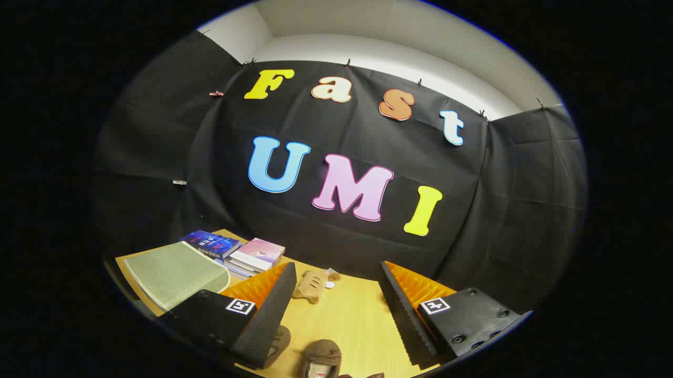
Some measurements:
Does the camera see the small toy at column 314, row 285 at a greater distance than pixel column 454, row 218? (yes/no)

no

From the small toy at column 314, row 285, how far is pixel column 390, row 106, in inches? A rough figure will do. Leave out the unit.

41

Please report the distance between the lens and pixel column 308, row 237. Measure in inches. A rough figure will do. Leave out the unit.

34

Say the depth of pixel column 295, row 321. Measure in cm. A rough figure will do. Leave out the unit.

37

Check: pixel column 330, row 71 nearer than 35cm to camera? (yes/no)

no

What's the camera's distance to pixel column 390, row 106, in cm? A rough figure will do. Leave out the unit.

81

